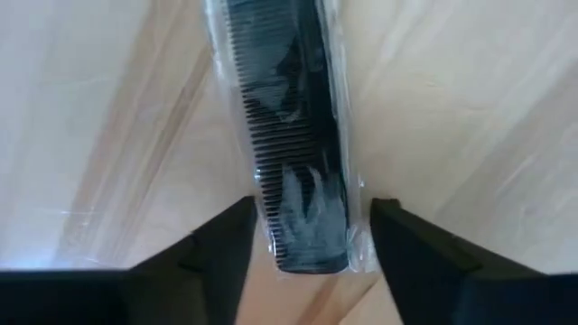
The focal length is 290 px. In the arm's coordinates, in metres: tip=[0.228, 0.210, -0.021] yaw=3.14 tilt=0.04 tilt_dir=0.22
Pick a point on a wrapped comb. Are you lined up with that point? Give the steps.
Wrapped comb: pixel (289, 135)
Where the gripper would land: (316, 210)
Error right in the picture ≈ -0.009 m
Error up in the picture ≈ 0.033 m
Picture right, in the arm's axes = (cos(yaw), sin(yaw)) = (cos(3.14), sin(3.14)) = (-1.000, 0.002)
Picture up, in the arm's axes = (-sin(yaw), cos(yaw)) = (-0.002, -1.000)
Move = error right × picture right + error up × picture up = -0.009 × (-1.000, 0.002) + 0.033 × (-0.002, -1.000) = (0.009, -0.033) m
Target = tip + move = (0.228, 0.210) + (0.009, -0.033) = (0.237, 0.177) m
Length of the move = √(0.009² + (-0.033)²) = 0.034 m
Lined up (within 0.02 m)? 0.034 ≥ 0.02, so no
